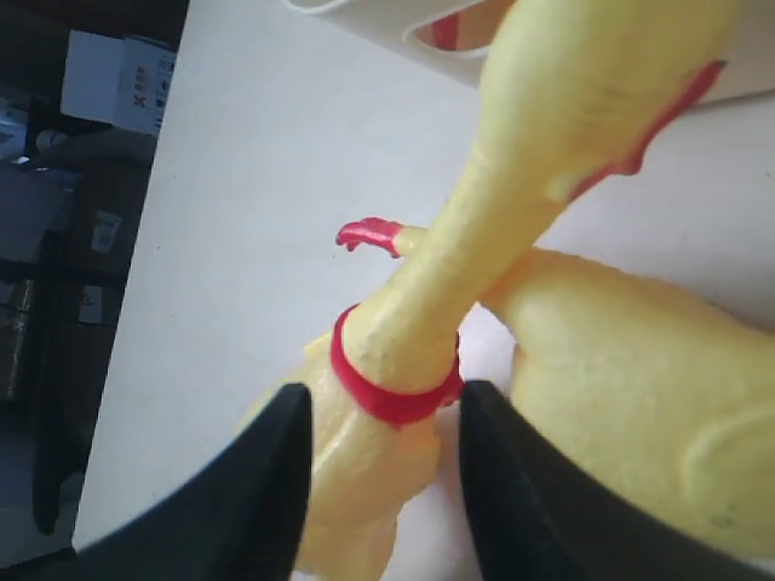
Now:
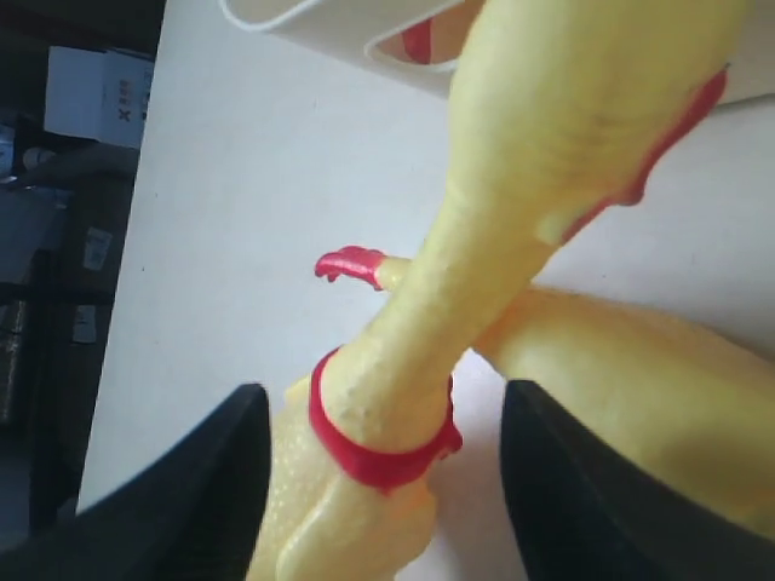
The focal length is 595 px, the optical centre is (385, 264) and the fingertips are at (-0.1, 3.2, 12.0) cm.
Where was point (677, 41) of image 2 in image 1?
[676, 30]
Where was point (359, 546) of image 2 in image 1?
[371, 475]
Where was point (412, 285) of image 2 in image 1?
[432, 239]
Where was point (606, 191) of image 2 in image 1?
[609, 158]
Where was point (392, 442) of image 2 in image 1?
[405, 384]
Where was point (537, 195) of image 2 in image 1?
[550, 157]
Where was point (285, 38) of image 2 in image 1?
[331, 22]
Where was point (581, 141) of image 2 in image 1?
[592, 111]
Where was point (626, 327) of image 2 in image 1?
[619, 281]
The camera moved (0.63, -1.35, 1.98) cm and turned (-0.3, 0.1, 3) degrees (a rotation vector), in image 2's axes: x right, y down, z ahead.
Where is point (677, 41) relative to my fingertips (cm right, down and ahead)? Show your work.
Same point in image 1: (676, 30)
Lens distortion: small
With the camera's turn undone = (676, 30) rotated by (0.3, -0.1, -3) degrees = (663, 12)
Disparity in y = 12 - 41 = -29 px
Pixels from centre = 12 - 264 = -252 px
Depth = (focal length * move down - pixels from centre * move ahead) / disparity = (595 * (-1.35) - (-252) * 1.98) / (-29) = (-803.25 - (-498.96)) / (-29) = -304.29 / (-29) = 10.5 cm
Right of the camera = (x - centre x) * depth / focal length = (677 - 385) * 10.5 / 595 = 5.2 cm
Down from the camera = (y - centre y) * depth / focal length = (41 - 264) * 10.5 / 595 = -3.9 cm
From the fingertips = (right, down, depth) - fingertips = (5.2, -3.9, 10.5) - (-0.1, 3.2, 12.0) = (5.3, -7.1, -1.5) cm
Between the fingers? no
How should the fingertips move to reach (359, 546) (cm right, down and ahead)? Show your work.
Same point in image 1: (371, 475)
Lens distortion: small
With the camera's turn undone = (371, 475) rotated by (0.3, -0.1, -3) degrees = (381, 472)
Disparity in y = 472 - 546 = -74 px
Pixels from centre = 472 - 264 = 208 px
Depth = (focal length * move down - pixels from centre * move ahead) / disparity = (595 * (-1.35) - 208 * 1.98) / (-74) = (-803.25 - 411.84) / (-74) = -1215.09 / (-74) = 16.4 cm
Right of the camera = (x - centre x) * depth / focal length = (359 - 385) * 16.4 / 595 = -0.7 cm
Down from the camera = (y - centre y) * depth / focal length = (546 - 264) * 16.4 / 595 = 7.8 cm
From the fingertips = (right, down, depth) - fingertips = (-0.7, 7.8, 16.4) - (-0.1, 3.2, 12.0) = (-0.6, 4.6, 4.4) cm
Between the fingers? no
